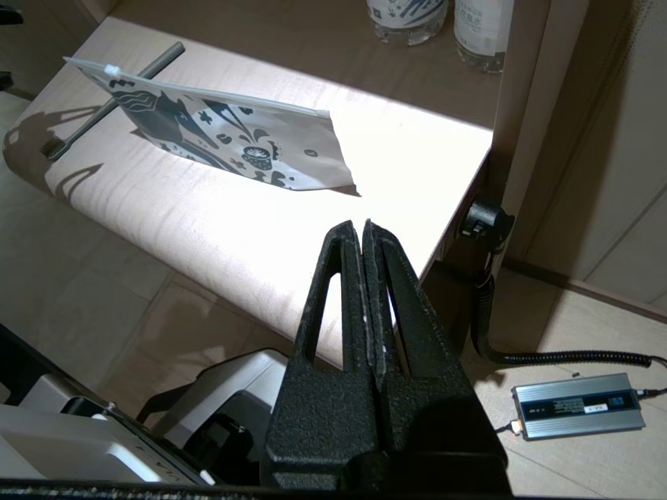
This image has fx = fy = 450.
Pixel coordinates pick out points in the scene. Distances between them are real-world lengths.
- what is distance between point <392, 137> and point <226, 103>
- 13.9 cm
- Estimate the distance between the camera and point <64, 101>.
- 48.9 cm
- What's the distance to point <394, 104> from the camera position?
- 37.8 cm
- Estimate how far from the lens point <226, 103> is.
- 28.9 cm
- Point <500, 184> vs point <279, 155>, which is nearer the lens?
- Point <279, 155>
- How far does point <69, 92> lie from the point of view of this shot?
- 49.4 cm
- Work out how far point <392, 137> is from the camera's viewpoint.
- 36.5 cm
